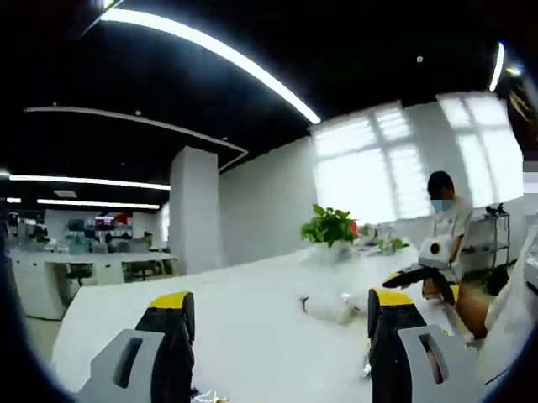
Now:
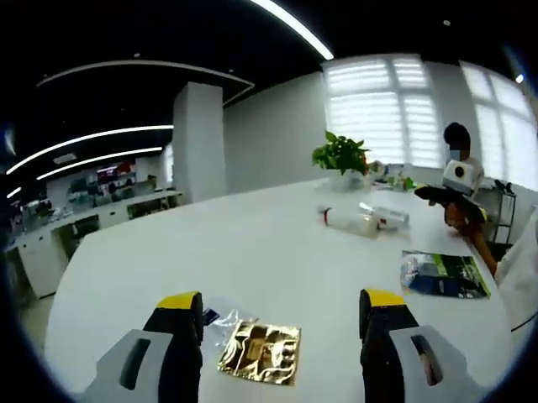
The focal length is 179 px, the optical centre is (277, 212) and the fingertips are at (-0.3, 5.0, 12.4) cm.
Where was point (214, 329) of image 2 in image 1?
[197, 402]
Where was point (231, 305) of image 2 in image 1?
[211, 386]
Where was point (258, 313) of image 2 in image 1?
[232, 394]
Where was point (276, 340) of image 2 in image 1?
out of view
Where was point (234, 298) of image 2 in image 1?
[215, 381]
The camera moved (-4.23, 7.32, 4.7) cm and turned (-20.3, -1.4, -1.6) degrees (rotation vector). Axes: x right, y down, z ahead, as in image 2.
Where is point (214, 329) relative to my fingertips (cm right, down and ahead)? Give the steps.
Match in image 1: (197, 402)
Lens distortion: too large to triangulate
Estimated depth: about 14.3 cm
Right of the camera: about -6.3 cm
Down from the camera: about 11.8 cm
Offset = (right, down, depth) - fingertips = (-6.3, 11.8, 14.3) - (-0.3, 5.0, 12.4) = (-6.0, 6.8, 1.9) cm
Would closing now pinch that exact spot? no
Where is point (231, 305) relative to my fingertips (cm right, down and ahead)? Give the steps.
Match in image 1: (211, 386)
Lens distortion: too large to triangulate
Estimated depth: about 18.3 cm
Right of the camera: about -5.4 cm
Down from the camera: about 10.8 cm
Offset = (right, down, depth) - fingertips = (-5.4, 10.8, 18.3) - (-0.3, 5.0, 12.4) = (-5.1, 5.8, 5.9) cm
Would closing now pinch that exact spot? no
